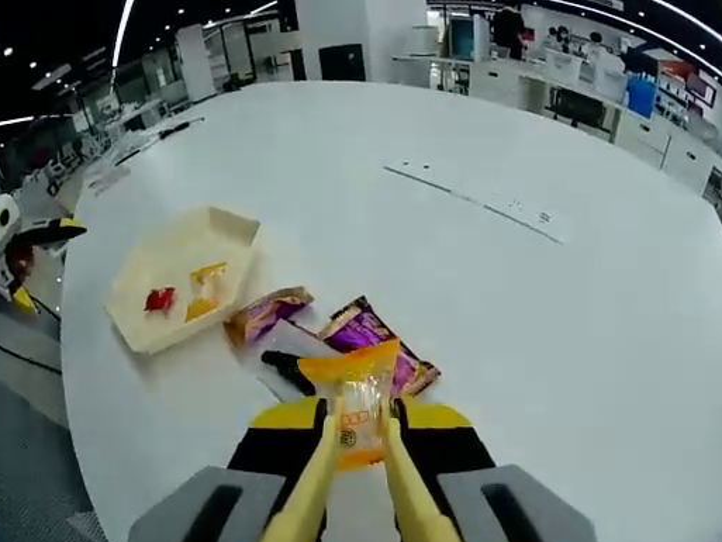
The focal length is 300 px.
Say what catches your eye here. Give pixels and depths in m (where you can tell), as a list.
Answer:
- white tabletop (551, 311): 0.241 m
- orange-and-clear snack packet (359, 408)
- cream hexagonal tray (185, 293): 0.295 m

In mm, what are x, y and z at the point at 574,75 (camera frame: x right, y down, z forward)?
(1456, -1336, 1296)

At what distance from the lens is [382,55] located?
2.33 metres

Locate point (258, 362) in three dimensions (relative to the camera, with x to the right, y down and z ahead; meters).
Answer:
(-0.088, 0.078, 0.236)

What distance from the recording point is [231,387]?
8.67 inches

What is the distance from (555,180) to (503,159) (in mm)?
104

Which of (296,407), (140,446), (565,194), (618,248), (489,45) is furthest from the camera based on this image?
(489,45)

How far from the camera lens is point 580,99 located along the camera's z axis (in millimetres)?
1916

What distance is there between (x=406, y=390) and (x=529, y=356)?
4.50 inches

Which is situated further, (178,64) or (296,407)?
(178,64)

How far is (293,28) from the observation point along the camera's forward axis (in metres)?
2.58

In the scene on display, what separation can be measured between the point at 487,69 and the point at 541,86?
749mm

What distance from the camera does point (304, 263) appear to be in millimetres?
318

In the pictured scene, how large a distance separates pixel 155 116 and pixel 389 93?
209.04 inches

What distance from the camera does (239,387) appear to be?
8.67 inches

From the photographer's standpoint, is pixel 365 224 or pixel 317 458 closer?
pixel 317 458

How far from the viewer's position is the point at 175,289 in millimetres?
290

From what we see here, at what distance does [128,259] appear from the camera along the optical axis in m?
0.31
